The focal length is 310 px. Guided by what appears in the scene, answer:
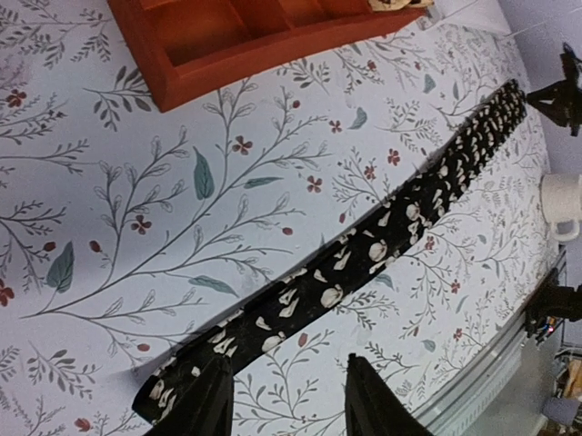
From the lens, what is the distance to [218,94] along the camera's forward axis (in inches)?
8.07

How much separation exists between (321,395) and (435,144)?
0.274 meters

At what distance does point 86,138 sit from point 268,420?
242 millimetres

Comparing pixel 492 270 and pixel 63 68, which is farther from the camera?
pixel 492 270

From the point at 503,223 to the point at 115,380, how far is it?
19.07 inches

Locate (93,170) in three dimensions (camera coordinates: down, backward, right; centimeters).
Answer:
(-2.7, -16.6, -12.2)

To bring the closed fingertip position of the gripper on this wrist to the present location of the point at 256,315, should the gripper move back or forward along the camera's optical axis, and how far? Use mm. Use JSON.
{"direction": "forward", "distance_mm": 104}

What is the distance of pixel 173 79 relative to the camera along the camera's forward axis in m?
0.144

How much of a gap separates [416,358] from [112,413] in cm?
28.3

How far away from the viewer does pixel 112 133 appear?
0.172 metres

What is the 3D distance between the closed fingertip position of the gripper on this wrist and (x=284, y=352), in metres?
0.134

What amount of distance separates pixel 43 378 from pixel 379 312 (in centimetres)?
27.1

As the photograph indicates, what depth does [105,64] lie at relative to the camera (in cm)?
16.9

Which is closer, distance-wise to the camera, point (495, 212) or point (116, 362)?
point (116, 362)

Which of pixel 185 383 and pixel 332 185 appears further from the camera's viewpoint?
pixel 332 185

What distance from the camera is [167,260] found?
185 mm

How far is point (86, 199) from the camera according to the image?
0.164 metres

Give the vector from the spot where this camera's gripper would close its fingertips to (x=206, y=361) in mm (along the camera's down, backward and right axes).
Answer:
(42, -84, -52)

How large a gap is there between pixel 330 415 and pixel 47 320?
0.769 feet

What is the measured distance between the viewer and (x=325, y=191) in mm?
239

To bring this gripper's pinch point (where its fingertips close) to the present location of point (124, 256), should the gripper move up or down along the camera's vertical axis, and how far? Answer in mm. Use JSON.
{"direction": "up", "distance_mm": 25}

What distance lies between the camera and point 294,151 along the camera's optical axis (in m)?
0.229

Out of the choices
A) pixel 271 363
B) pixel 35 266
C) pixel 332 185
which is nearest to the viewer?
pixel 35 266

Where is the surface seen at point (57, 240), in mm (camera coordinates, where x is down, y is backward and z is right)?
(16, -154, -141)

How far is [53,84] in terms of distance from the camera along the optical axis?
6.01 inches

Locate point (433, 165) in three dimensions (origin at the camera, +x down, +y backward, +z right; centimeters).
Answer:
(-4.9, -29.1, 14.8)

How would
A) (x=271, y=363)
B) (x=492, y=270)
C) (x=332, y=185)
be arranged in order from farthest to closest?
(x=492, y=270) > (x=332, y=185) > (x=271, y=363)
